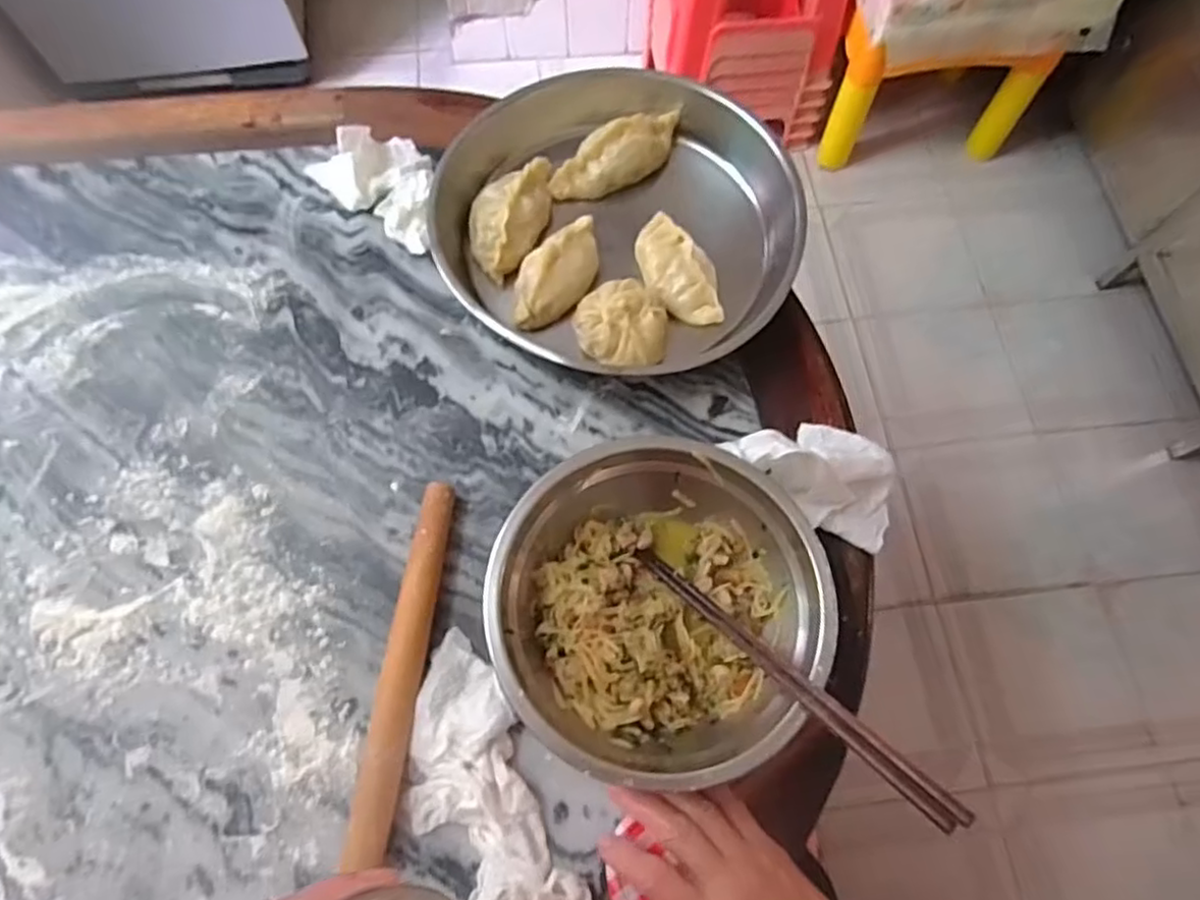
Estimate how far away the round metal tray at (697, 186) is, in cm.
58.1
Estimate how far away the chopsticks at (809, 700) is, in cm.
41.3
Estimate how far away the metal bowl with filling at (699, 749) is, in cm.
44.8
